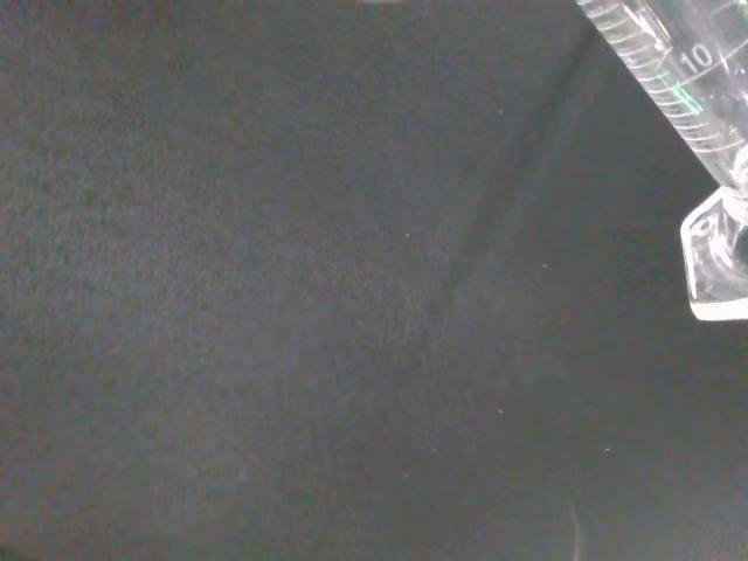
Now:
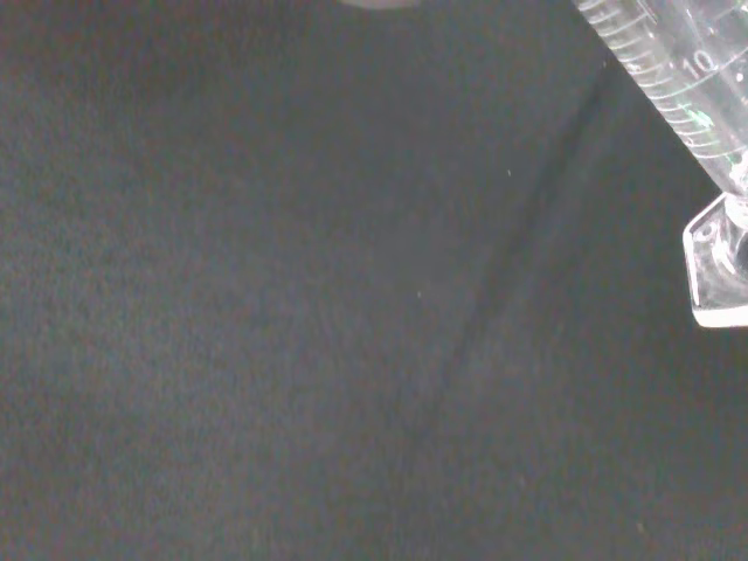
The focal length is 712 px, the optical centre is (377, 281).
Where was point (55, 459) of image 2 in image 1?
[40, 401]
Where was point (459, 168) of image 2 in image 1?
[452, 107]
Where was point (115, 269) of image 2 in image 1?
[95, 211]
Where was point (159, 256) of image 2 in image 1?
[141, 197]
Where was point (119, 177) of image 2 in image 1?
[96, 113]
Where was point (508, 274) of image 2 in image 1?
[496, 214]
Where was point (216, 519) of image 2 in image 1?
[204, 453]
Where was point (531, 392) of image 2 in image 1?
[510, 328]
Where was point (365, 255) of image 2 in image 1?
[353, 196]
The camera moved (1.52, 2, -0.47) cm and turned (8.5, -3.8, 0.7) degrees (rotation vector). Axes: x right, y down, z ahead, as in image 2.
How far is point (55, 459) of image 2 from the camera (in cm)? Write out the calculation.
Match in image 1: (40, 401)
Lens distortion: small
With the camera's turn undone = (40, 401) rotated by (-8.5, 3.8, -0.7) degrees = (87, 512)
Disparity in y = 512 - 459 = 53 px
Pixels from centre = 512 - 281 = 231 px
Depth = (focal length * move down - pixels from centre * move ahead) / disparity = (712 * 2 - 231 * (-0.47)) / 53 = (1424 - (-108.57)) / 53 = 1532.57 / 53 = 28.9 cm
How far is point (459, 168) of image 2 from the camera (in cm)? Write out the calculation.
Match in image 1: (452, 107)
Lens distortion: small
With the camera's turn undone = (452, 107) rotated by (-8.5, 3.8, -0.7) degrees = (496, 214)
Disparity in y = 214 - 168 = 46 px
Pixels from centre = 214 - 281 = -67 px
Depth = (focal length * move down - pixels from centre * move ahead) / disparity = (712 * 2 - (-67) * (-0.47)) / 46 = (1424 - 31.49) / 46 = 1392.51 / 46 = 30.3 cm
